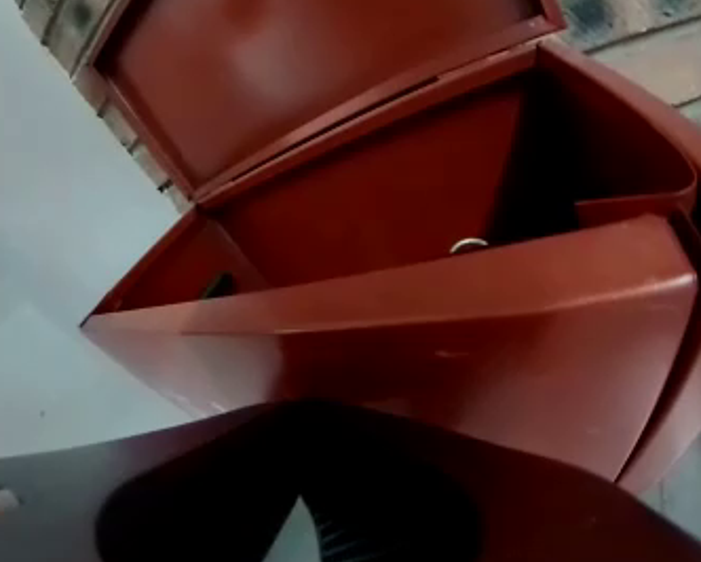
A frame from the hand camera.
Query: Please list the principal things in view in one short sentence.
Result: The view shows an open red container with a raised lid, a pale ring-like item and a small dark item inside it, a patterned brick-like surface, a pale grey surface, and part of a dark gripper.
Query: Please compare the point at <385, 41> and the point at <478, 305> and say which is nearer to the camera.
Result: The point at <478, 305>
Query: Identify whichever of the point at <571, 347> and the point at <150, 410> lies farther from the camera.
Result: The point at <150, 410>
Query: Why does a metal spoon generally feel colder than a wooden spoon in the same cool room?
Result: Metal conducts heat away from the hand more quickly than wood does.
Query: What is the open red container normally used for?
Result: Holding or storing items.
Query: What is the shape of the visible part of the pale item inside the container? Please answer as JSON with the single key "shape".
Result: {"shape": "curved arc"}
